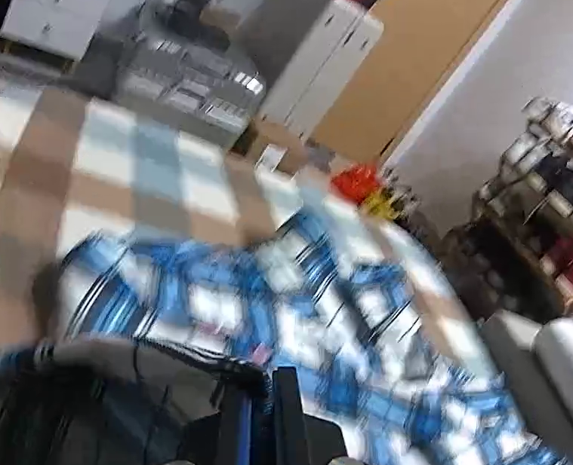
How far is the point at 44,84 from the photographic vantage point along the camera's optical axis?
1.36 meters

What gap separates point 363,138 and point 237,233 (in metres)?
2.15

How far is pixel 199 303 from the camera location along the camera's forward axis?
1.048 feet

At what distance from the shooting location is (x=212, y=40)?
5.101ft

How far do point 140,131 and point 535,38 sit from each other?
231.9 centimetres

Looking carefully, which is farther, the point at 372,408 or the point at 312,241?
the point at 312,241

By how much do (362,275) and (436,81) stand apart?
2255mm

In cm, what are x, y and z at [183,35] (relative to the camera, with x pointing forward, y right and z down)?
(145.8, -33.5, -67.0)

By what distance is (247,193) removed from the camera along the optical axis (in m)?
0.58

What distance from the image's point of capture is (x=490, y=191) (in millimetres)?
1815

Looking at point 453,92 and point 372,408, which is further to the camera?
point 453,92

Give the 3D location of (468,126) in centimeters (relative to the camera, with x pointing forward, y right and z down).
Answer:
(233.2, 96.8, -57.6)

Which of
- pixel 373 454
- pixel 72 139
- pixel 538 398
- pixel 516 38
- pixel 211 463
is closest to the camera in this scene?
pixel 211 463

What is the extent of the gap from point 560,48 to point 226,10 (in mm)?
1615

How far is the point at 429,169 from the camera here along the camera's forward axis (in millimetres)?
2469

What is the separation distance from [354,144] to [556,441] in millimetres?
2152

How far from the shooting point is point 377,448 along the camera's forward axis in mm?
339

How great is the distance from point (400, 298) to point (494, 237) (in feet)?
5.00

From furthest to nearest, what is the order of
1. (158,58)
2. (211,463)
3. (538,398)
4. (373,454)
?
(158,58) → (538,398) → (373,454) → (211,463)

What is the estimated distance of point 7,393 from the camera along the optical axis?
0.19 meters

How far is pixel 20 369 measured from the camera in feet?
0.64

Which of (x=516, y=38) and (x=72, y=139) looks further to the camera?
(x=516, y=38)

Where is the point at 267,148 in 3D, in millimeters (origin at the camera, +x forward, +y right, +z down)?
(1636, -64, -297)
